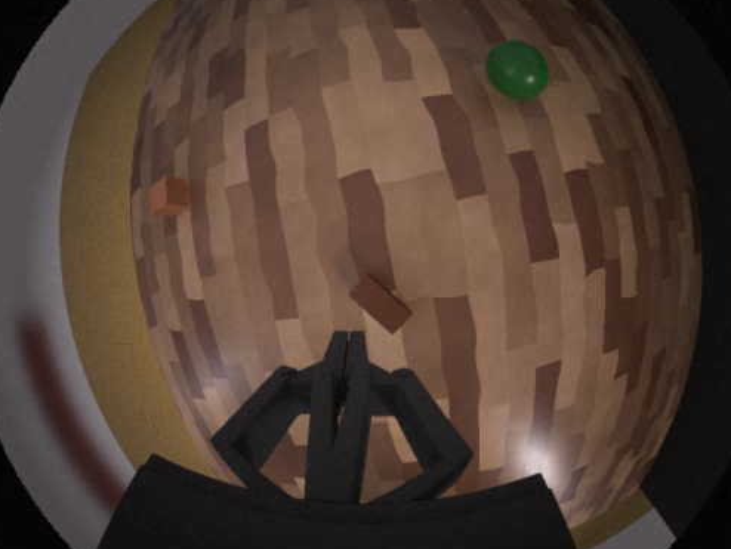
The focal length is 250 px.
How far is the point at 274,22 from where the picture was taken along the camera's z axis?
0.617 feet

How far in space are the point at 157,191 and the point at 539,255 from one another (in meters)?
0.377

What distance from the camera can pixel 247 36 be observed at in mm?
195

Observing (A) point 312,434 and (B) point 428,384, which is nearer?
(A) point 312,434

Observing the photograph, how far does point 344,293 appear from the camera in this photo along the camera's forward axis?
20.7 cm

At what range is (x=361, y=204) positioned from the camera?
0.197 meters

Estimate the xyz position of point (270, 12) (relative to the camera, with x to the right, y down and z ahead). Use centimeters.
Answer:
(-12.9, -34.7, 18.7)

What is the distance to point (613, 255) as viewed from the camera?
0.160 m

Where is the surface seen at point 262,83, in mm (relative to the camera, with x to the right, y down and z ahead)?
(-110, -202, 199)

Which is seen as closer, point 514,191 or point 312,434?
point 312,434

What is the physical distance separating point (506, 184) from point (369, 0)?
0.269 m

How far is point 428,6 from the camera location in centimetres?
15.9

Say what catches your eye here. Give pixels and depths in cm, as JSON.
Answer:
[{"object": "block", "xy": [381, 304], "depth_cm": 18.9}, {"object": "cube", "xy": [169, 196], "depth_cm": 19.8}, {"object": "ball", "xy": [517, 70], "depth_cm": 11.9}]

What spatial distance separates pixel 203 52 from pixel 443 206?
398mm

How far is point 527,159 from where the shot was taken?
169 mm

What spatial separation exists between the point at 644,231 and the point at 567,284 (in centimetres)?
13.5

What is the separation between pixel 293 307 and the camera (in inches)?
8.50

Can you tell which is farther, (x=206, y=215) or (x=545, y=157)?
(x=206, y=215)
